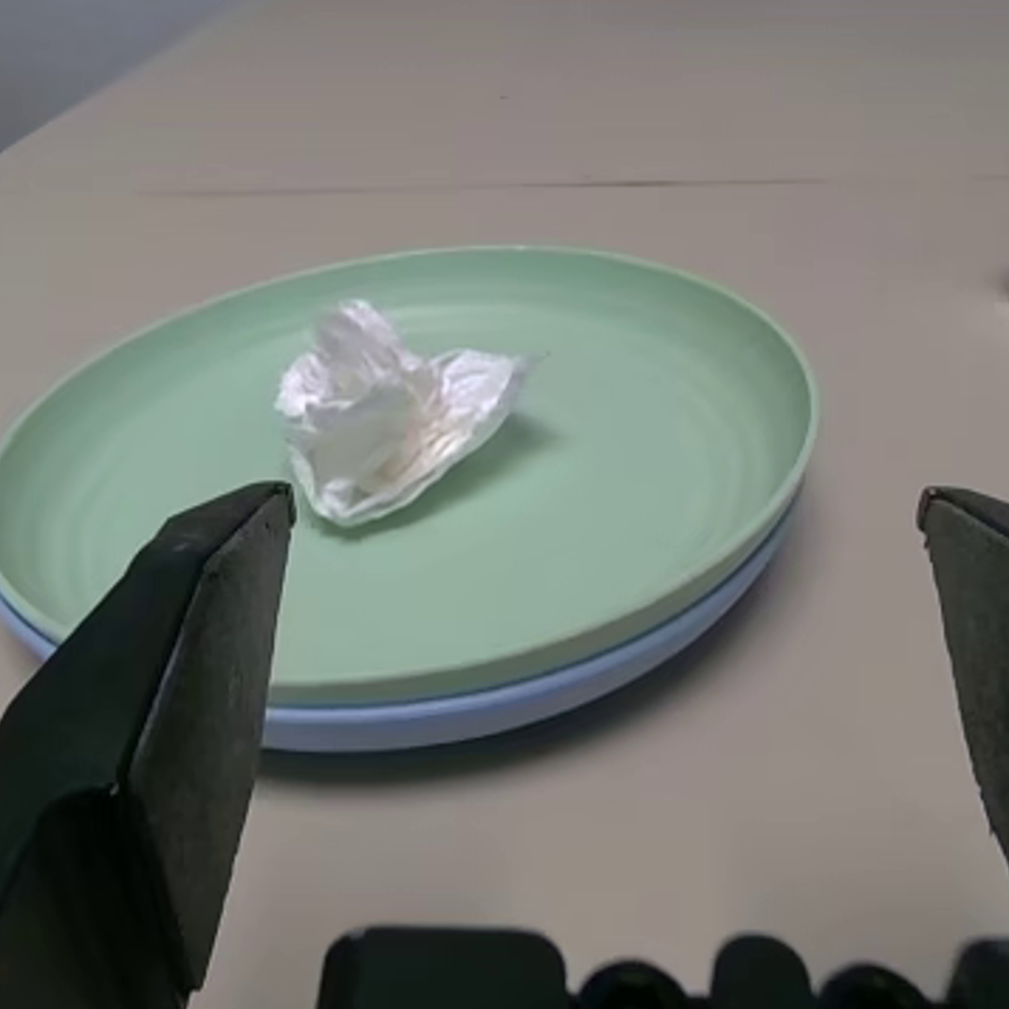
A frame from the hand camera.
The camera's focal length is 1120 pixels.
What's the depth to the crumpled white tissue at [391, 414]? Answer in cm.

Maybe 25.2 cm.

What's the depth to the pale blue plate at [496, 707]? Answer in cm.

Maybe 19.3 cm.

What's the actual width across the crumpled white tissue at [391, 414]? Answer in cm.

4.7 cm wide.

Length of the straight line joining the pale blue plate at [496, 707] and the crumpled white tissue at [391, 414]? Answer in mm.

Around 81 mm, point to point.

